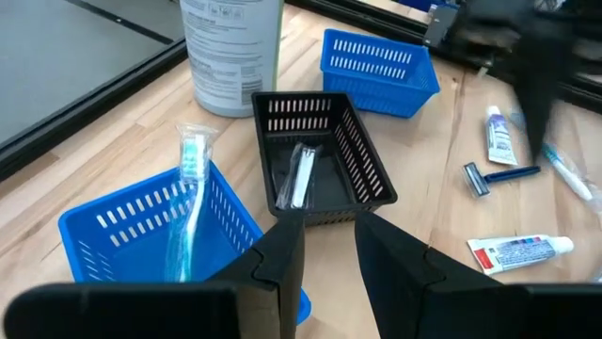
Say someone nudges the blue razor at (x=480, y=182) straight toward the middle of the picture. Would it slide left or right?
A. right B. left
B. left
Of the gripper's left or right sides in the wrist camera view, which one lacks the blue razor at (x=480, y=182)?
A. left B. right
A. left
